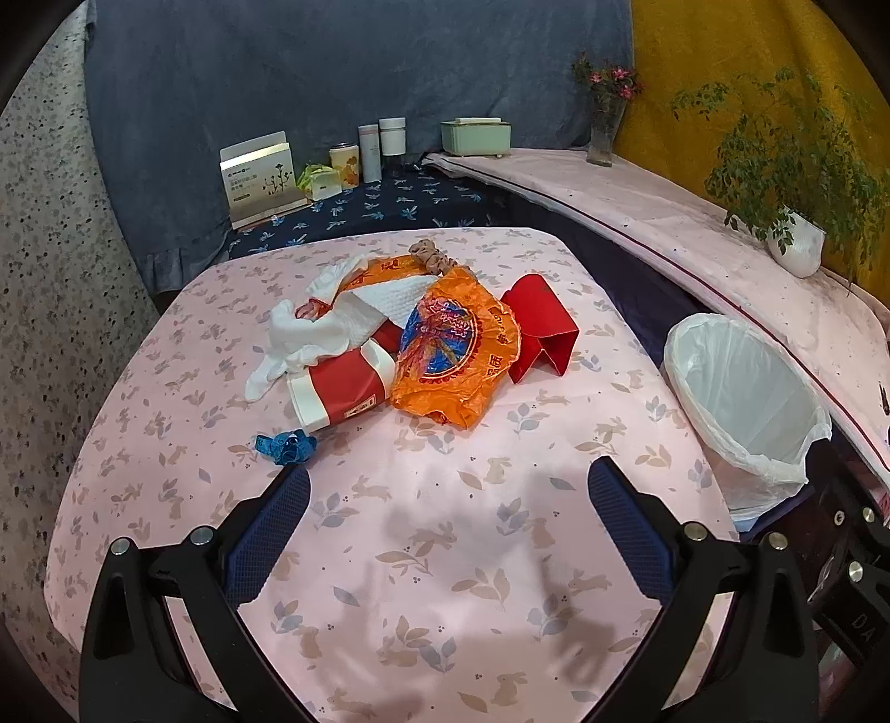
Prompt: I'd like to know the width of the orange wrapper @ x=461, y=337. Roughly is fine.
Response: 8 cm

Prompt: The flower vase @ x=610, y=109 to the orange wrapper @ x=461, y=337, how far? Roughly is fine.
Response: 117 cm

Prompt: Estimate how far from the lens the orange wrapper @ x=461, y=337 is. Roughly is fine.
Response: 27 cm

